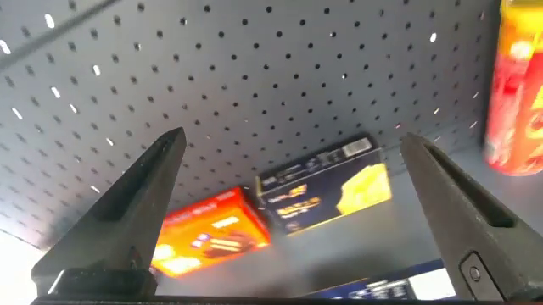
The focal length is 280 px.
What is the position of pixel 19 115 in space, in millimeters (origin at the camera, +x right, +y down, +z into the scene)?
(-268, -41, 291)

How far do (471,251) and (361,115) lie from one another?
0.281m

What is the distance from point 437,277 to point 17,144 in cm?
44.3

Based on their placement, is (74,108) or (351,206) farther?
(351,206)

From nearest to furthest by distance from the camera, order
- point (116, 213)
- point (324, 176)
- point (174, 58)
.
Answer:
1. point (116, 213)
2. point (174, 58)
3. point (324, 176)

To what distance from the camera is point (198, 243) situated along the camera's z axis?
1.304 ft

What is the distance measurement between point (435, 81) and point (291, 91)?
0.173 m

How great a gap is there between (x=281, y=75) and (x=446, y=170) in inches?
9.02

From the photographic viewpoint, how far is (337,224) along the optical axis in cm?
39.5

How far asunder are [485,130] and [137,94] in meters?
0.447

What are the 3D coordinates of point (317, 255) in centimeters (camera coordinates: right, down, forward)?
(6.4, 13.9, 37.7)

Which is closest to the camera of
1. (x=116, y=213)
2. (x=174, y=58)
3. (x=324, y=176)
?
(x=116, y=213)

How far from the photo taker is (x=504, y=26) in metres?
0.257

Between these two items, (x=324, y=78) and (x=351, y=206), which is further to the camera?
(x=351, y=206)

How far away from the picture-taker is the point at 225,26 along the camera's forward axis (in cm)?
26.1

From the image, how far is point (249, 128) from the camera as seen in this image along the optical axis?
1.111ft

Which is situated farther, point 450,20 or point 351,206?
point 351,206

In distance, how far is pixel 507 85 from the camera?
28.5 centimetres

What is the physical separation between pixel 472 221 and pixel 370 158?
0.263m

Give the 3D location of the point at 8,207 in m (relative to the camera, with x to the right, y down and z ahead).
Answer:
(-0.351, 0.072, 0.366)

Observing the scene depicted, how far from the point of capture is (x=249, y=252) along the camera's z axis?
42.3cm

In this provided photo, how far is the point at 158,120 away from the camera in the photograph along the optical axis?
1.032 feet

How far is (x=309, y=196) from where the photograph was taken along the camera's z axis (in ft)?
1.187
